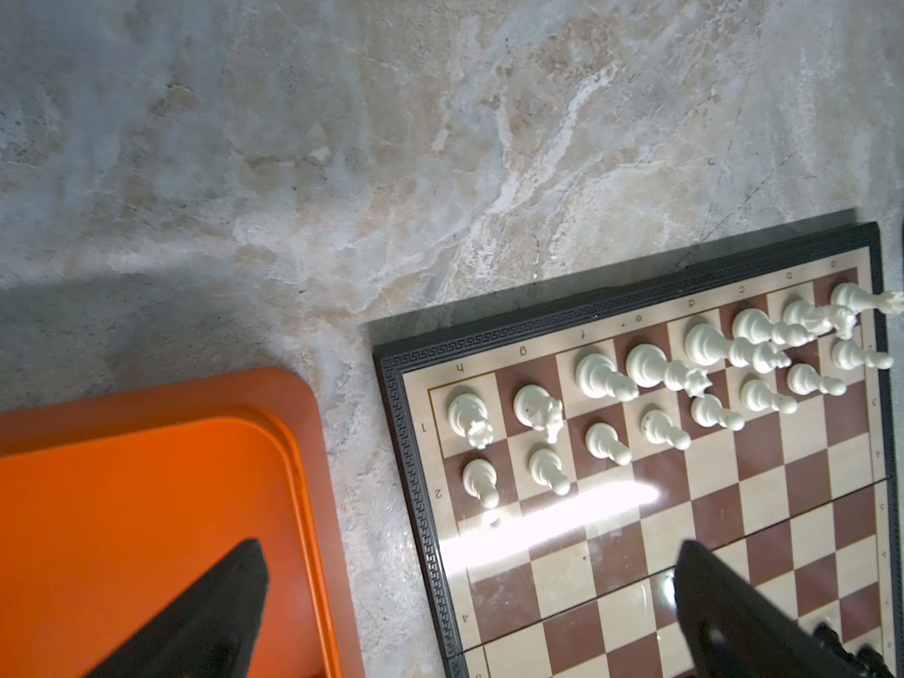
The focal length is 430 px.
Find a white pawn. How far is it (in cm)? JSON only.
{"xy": [648, 367], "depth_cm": 20.3}
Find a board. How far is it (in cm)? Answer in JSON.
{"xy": [547, 572], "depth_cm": 21.5}
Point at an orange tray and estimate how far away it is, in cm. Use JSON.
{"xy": [55, 517], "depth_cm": 17.7}
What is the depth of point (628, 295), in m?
0.21
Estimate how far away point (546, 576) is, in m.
0.21
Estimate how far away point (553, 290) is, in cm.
21.8
